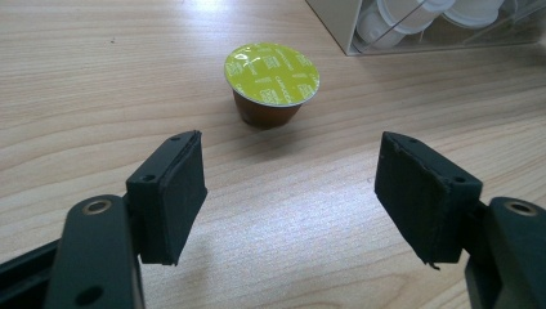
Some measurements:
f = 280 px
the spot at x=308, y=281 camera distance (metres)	0.13
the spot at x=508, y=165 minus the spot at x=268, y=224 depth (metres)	0.05
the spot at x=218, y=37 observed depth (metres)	0.22
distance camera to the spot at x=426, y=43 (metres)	0.25
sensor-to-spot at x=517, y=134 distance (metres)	0.22
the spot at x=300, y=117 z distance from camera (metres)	0.19
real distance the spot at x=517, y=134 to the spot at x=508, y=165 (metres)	0.04
